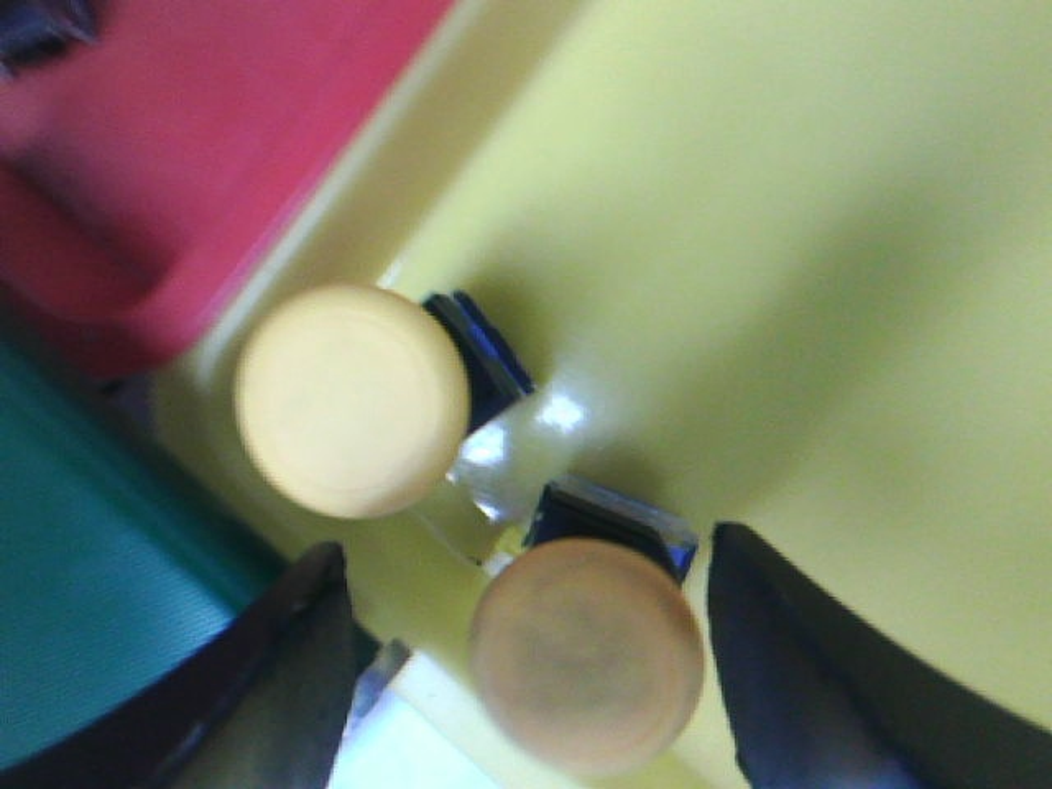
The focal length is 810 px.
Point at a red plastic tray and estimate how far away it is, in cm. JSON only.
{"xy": [161, 148], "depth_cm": 21.5}
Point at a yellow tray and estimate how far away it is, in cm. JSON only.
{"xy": [750, 229], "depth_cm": 19.5}
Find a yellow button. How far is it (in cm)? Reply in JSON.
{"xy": [352, 403], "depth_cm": 13.3}
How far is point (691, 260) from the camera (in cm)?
19.7
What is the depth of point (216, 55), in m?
0.213
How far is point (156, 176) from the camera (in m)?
0.215
